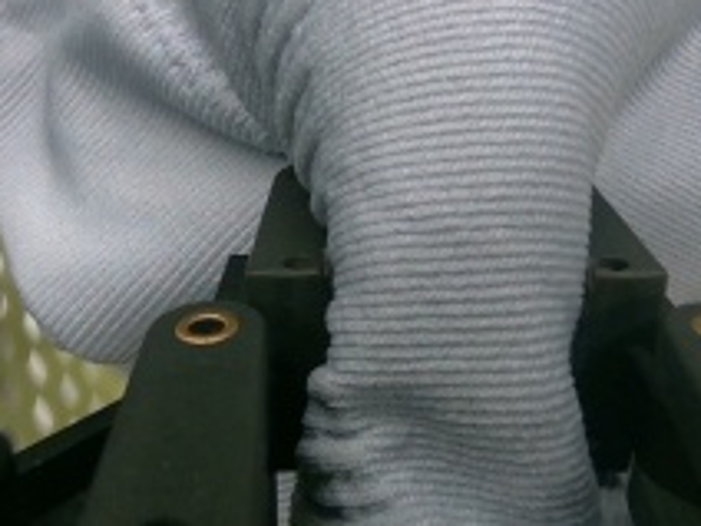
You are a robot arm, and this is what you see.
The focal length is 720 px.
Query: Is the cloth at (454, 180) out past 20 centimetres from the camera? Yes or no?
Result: No
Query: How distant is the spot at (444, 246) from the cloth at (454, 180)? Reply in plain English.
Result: 0.7 centimetres
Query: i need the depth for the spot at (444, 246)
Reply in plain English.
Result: Roughly 7.6 centimetres from the viewpoint.
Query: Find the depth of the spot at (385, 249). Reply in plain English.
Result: The spot at (385, 249) sits about 7.8 centimetres away.
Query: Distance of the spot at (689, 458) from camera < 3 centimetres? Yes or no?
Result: No
